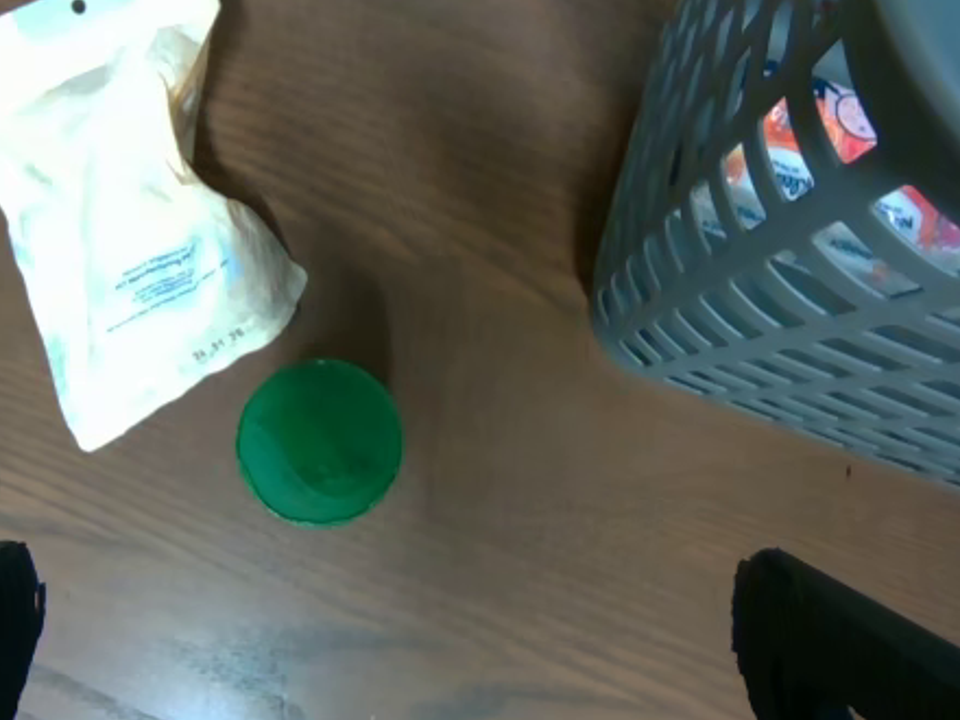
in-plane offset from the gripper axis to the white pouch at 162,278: left by 10.4 cm, down by 4.9 cm
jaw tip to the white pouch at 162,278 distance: 26.2 cm
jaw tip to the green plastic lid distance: 18.3 cm
